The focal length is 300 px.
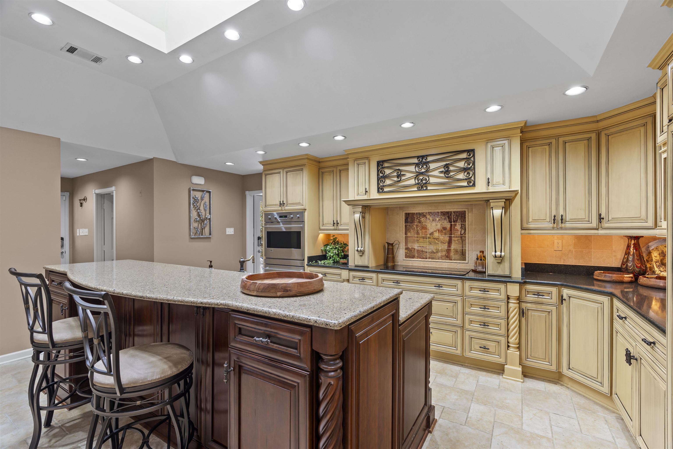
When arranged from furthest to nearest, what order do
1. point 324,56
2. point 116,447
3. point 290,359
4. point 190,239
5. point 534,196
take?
1. point 190,239
2. point 534,196
3. point 324,56
4. point 116,447
5. point 290,359

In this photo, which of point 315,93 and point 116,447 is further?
point 315,93

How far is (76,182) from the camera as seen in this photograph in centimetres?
629

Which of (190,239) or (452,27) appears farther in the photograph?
(190,239)

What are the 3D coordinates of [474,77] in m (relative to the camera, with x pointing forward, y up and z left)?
(2.30, 1.13, -1.07)

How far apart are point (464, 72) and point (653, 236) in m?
2.23

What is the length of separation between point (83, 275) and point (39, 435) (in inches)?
40.1

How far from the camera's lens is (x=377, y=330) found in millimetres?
1384

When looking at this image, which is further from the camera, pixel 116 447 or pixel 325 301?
pixel 116 447

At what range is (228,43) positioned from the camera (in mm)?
2646

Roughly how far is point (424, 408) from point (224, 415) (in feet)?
4.43

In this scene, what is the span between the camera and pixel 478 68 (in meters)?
2.23

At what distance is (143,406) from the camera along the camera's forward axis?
209 centimetres

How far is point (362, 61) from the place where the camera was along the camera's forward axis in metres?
2.48

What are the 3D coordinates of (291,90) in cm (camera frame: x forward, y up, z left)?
(296, 133, 45)

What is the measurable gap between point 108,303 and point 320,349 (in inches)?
37.6

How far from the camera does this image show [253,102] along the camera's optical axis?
10.8 feet

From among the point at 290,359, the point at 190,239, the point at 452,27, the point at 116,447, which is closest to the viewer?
the point at 290,359

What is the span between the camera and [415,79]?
246 cm

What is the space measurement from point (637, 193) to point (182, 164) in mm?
5755

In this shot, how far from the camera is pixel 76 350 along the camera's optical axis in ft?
7.80

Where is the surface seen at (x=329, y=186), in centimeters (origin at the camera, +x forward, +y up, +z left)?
(445, 57, 11)

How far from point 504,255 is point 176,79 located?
13.2 ft
